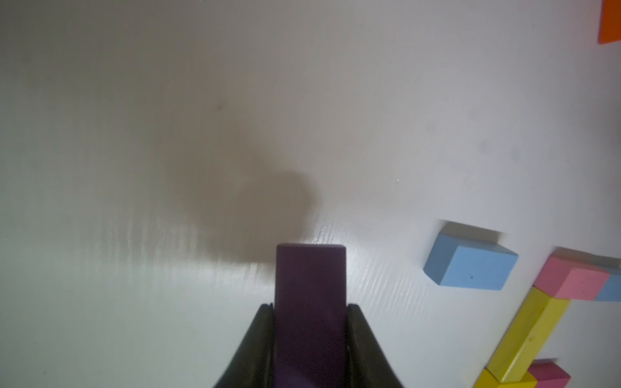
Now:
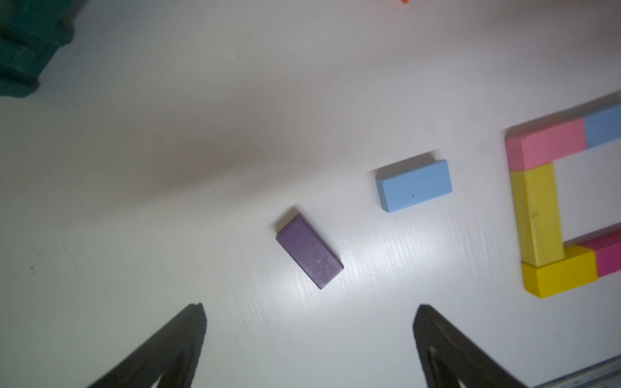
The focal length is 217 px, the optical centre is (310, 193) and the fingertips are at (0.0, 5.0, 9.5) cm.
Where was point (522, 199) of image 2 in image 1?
[529, 320]
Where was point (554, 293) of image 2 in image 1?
out of view
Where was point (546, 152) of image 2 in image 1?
[575, 289]
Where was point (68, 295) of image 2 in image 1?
out of view
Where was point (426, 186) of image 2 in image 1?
[486, 272]
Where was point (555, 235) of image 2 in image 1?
[528, 361]
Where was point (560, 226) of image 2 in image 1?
[536, 354]
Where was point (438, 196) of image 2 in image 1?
[486, 289]
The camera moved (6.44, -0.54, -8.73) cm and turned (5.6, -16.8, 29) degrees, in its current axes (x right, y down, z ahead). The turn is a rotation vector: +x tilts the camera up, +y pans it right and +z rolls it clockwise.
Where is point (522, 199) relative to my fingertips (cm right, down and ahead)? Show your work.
Match in image 1: (529, 320)
Lens distortion: small
With the camera's turn undone = (529, 320) rotated by (-5.6, 16.8, -29) degrees = (819, 205)
Shift in x = 819 - 522 = 297 px
Pixels from centre = 819 - 310 = 509 px
Depth = (focal length · move right - pixels from centre · move ahead) / shift = (217 · 6.44 - 509 · (-8.73)) / 297 = (1397.48 - (-4443.57)) / 297 = 5841.05 / 297 = 19.7 cm
Right of the camera ≈ 19.4 cm
Down from the camera ≈ 0.5 cm
Offset = (right, down, depth) - fingertips = (19.4, 0.5, 19.7) - (0.0, 5.0, 9.5) = (19.4, -4.5, 10.2) cm
Is that point where the fingertips would close? no
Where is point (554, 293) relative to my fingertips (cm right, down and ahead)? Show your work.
Match in image 1: out of view, so can't triangulate
Depth by eye ≈ 20.9 cm
Right of the camera ≈ 23.6 cm
Down from the camera ≈ 9.1 cm
Offset = (right, down, depth) - fingertips = (23.6, 9.1, 20.9) - (0.0, 5.0, 9.5) = (23.6, 4.1, 11.4) cm
Is that point where the fingertips would close? no
